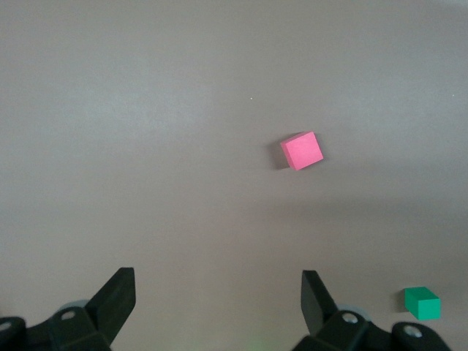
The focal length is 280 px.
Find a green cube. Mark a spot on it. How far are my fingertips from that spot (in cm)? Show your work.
Where the fingertips would meet: pixel (218, 285), depth ≈ 16.4 cm
Green cube: pixel (421, 301), depth ≈ 62.6 cm
Forward = object depth - fingertip depth = 62.6 - 16.4 = 46.2 cm
Right of the fingertips ≈ 42.3 cm
Down from the fingertips ≈ 21.2 cm
Total distance = sqrt(forward^2 + right^2 + down^2) = sqrt(46.2^2 + 42.3^2 + 21.2^2) = 66.1 cm
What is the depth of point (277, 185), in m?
0.63
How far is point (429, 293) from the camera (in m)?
0.65
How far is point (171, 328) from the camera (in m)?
0.68
